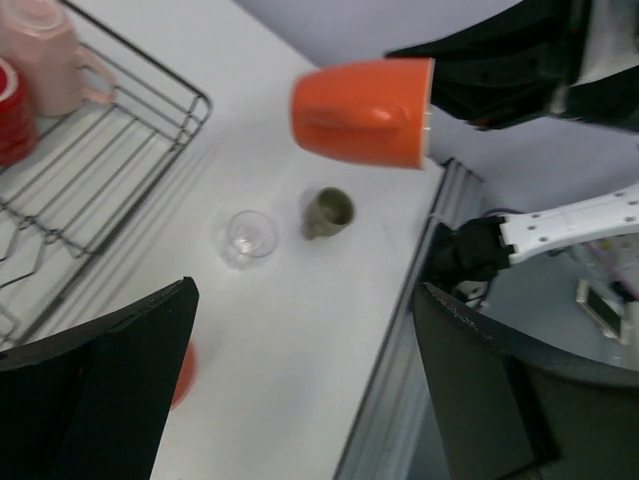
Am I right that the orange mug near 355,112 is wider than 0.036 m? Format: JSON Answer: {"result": true}
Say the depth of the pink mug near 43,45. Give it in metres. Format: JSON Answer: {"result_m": 0.390}
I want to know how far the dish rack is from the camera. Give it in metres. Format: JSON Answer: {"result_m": 0.497}
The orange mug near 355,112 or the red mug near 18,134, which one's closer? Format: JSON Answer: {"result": "orange mug"}
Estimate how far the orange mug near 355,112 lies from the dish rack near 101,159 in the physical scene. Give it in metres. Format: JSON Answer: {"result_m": 0.378}
